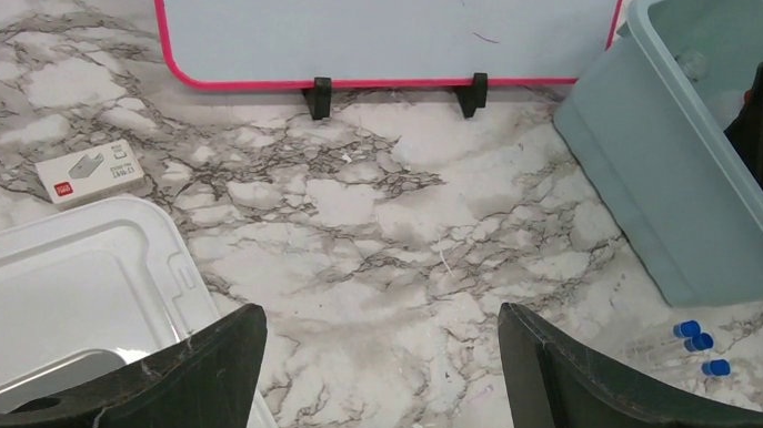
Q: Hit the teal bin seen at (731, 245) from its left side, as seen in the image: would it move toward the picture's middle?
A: no
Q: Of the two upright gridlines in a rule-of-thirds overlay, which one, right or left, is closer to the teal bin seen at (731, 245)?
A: right
